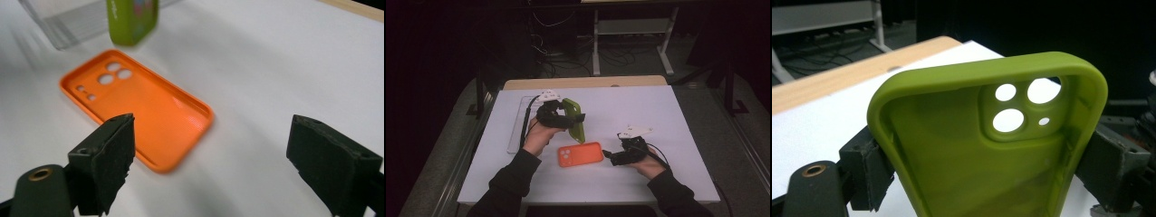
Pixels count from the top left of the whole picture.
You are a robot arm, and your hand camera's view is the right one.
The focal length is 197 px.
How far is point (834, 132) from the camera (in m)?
0.268
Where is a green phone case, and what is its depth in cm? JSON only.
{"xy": [990, 149], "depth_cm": 8.3}
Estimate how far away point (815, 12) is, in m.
1.300
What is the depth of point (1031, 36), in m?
1.001
